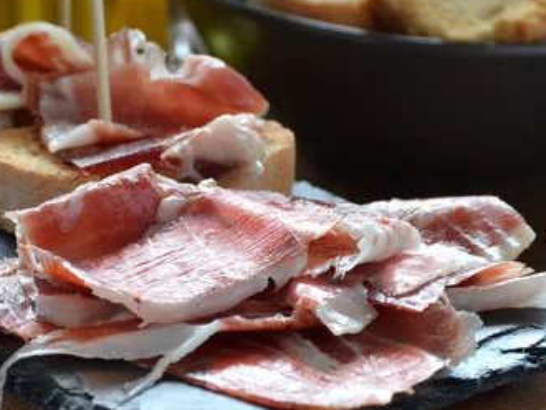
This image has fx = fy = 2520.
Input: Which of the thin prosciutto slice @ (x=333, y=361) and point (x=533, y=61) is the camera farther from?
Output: point (x=533, y=61)
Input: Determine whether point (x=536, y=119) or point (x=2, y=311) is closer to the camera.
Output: point (x=2, y=311)
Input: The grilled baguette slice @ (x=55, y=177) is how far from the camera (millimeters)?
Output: 547 millimeters
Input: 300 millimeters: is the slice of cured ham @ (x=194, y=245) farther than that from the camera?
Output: yes
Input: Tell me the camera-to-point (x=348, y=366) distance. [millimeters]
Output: 462 millimeters
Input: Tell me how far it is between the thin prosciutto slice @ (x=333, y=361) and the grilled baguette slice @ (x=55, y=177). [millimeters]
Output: 107 millimeters
